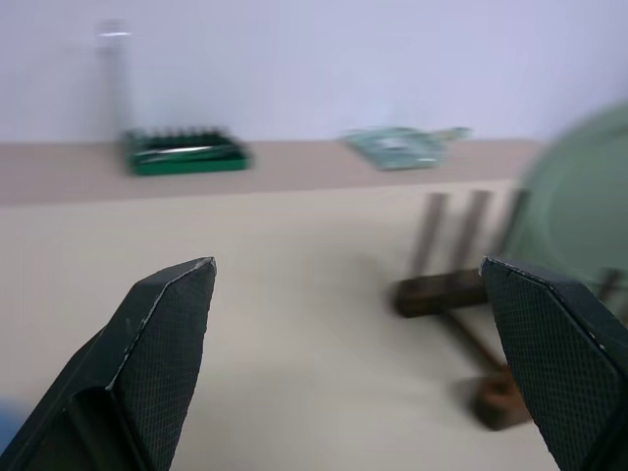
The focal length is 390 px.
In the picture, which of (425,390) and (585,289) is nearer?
(585,289)

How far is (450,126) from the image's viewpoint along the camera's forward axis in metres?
0.767

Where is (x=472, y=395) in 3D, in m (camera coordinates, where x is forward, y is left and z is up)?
(0.224, -0.092, -0.092)

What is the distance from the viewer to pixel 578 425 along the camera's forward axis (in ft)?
0.213

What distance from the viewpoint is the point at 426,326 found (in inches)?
10.74

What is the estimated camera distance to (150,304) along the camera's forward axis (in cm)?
6.9

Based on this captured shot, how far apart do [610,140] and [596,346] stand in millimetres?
279

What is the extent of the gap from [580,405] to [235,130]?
591 millimetres

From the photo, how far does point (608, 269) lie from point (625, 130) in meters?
0.102

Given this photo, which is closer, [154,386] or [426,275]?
[154,386]

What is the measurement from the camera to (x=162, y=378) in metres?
0.069

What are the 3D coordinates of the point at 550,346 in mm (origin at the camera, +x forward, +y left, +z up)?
(72, -45, -21)

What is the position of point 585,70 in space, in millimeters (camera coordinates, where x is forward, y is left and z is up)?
(825, -587, 363)

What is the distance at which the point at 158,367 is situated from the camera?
68 mm

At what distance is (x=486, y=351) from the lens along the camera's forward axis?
10.02 inches

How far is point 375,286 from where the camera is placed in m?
0.307

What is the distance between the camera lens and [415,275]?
32.5 cm

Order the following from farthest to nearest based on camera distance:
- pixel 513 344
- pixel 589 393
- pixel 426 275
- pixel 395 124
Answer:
pixel 395 124
pixel 426 275
pixel 513 344
pixel 589 393

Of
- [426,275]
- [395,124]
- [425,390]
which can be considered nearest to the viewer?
[425,390]

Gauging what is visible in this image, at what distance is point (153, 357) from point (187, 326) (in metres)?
0.015

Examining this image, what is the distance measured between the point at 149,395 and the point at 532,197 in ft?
0.971

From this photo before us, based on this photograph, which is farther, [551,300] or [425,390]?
[425,390]

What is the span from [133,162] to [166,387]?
438mm
